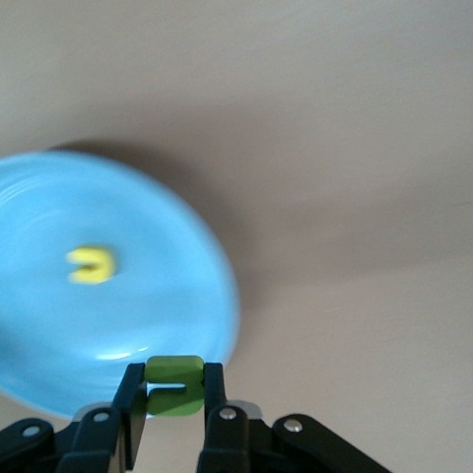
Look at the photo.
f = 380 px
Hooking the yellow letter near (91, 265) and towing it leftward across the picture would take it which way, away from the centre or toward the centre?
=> away from the centre
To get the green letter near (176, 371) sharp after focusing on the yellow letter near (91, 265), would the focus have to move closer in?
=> yes
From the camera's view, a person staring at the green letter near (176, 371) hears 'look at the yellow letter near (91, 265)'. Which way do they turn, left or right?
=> left
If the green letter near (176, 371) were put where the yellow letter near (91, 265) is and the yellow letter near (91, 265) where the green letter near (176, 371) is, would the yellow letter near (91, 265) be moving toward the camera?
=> yes
